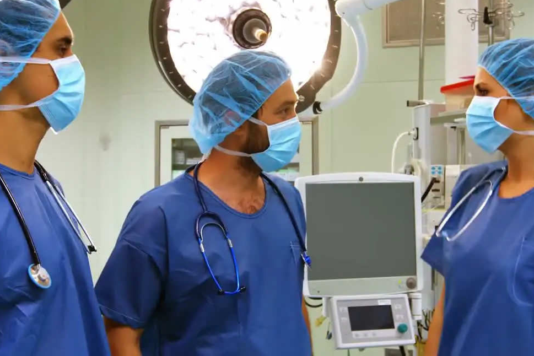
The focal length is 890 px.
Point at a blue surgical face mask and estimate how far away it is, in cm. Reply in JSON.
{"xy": [58, 99], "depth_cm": 167.7}
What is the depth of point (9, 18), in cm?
161.7
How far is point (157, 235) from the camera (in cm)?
191.5
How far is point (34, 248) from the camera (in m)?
1.556
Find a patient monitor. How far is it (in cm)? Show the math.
Pixel: (366, 254)
Edges: (354, 174), (377, 346)
Apparent size = sqrt((377 - 354)^2 + (346 - 174)^2) = 174 px
Actual size ≈ 52.7 cm
Distance from the camera = focal length * actual size / apparent size = 890 * 52.7 / 174 = 269.6 cm
